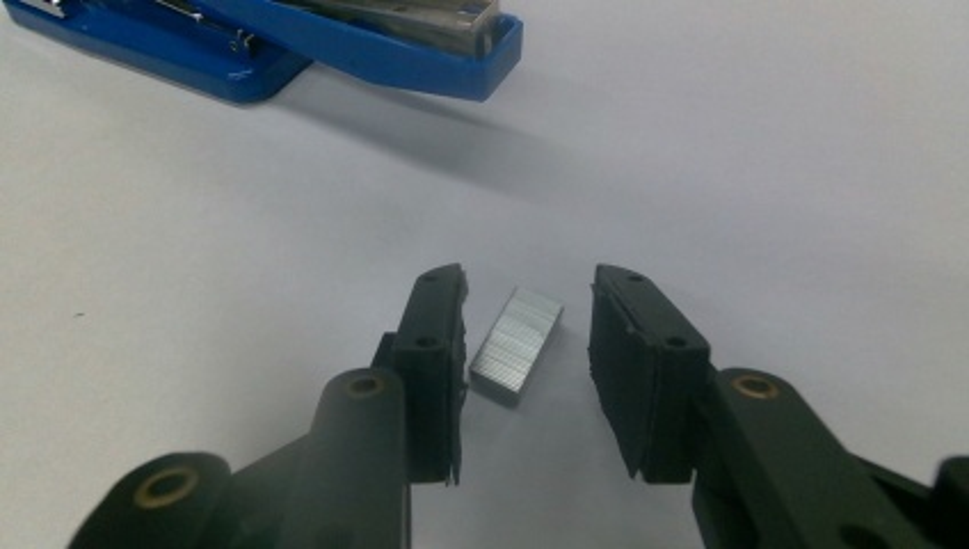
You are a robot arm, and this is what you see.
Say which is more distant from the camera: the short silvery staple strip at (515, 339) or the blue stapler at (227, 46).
Probably the blue stapler.
